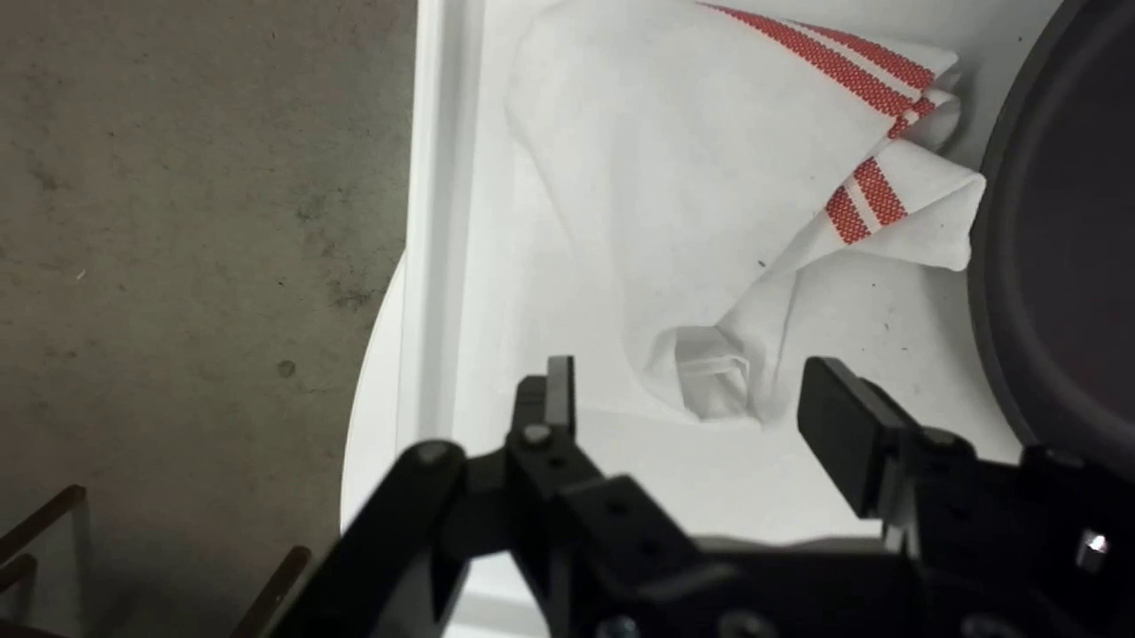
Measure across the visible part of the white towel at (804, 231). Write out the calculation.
Real span ≈ 19.4 cm
Edges: (543, 181), (966, 262)
Span in pixels = √((966 − 543)² + (262 − 181)²) = 431 px
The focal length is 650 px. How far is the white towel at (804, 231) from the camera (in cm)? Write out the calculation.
Distance from the camera = focal length × real span ÷ span in pixels = 650 × 19.4 ÷ 431 = 29.3 cm
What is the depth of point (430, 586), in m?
0.106
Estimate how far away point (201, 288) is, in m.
1.140
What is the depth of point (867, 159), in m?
0.289
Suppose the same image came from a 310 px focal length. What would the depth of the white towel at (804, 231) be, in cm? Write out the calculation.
Distance from the camera = focal length × real span ÷ span in pixels = 310 × 19.4 ÷ 431 = 14.0 cm
